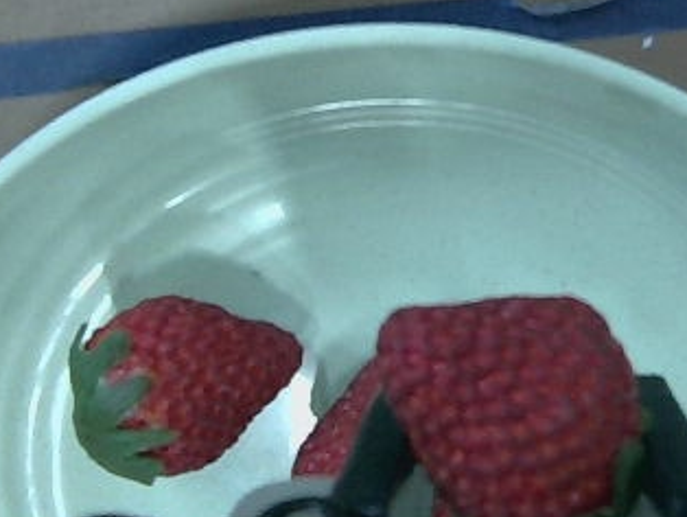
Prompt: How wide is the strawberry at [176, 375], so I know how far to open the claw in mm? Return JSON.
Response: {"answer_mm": 38}

